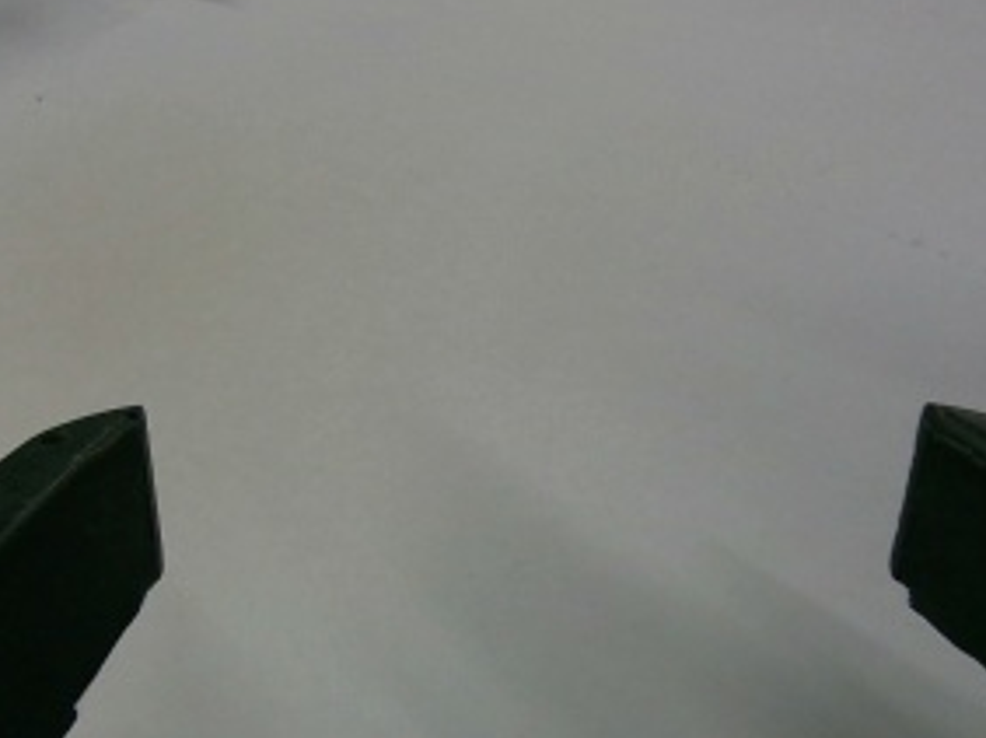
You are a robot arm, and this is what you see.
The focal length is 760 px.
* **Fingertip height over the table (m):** 0.041
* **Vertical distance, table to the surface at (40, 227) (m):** 0.000
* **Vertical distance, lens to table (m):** 0.131
